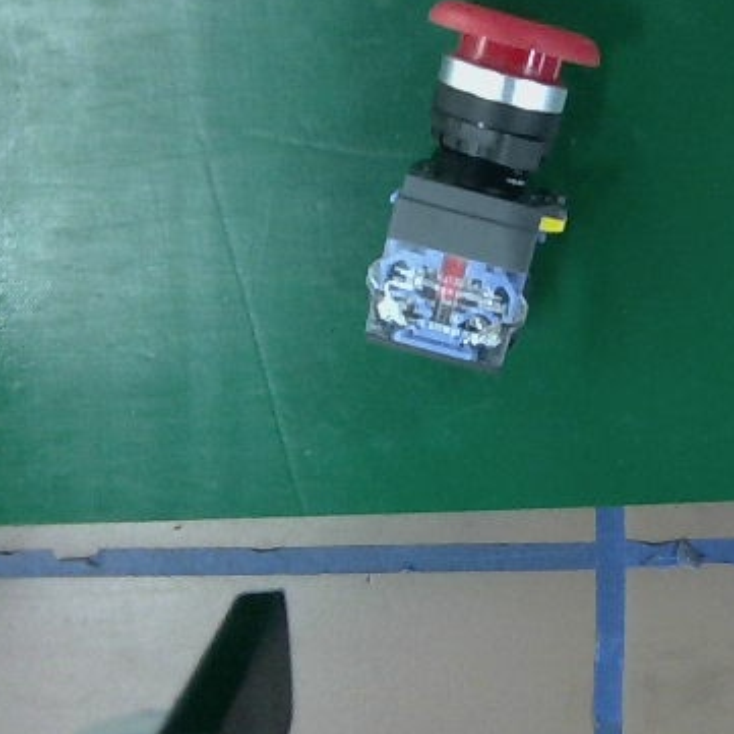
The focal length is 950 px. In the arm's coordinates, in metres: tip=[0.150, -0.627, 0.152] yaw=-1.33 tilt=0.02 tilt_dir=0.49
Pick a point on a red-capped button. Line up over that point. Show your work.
Red-capped button: at (503, 41)
Spot straight below the gripper: (549, 460)
Offset right in the picture ≈ -0.010 m
Offset up in the picture ≈ 0.102 m
Picture right, in the arm's axes = (cos(yaw), sin(yaw)) = (cos(-1.33), sin(-1.33)) = (0.238, -0.971)
Picture up, in the arm's axes = (-sin(yaw), cos(yaw)) = (0.971, 0.238)
Move = offset right * picture right + offset up * picture up = -0.010 * (0.238, -0.971) + 0.102 * (0.971, 0.238) = (0.097, 0.034) m
Goal = tip + move = (0.150, -0.627) + (0.097, 0.034) = (0.247, -0.593) m
Length of the move = sqrt(0.097^2 + 0.034^2) = 0.103 m
Lined up to begin with (within 0.02 m)? 0.103 >= 0.02, so no
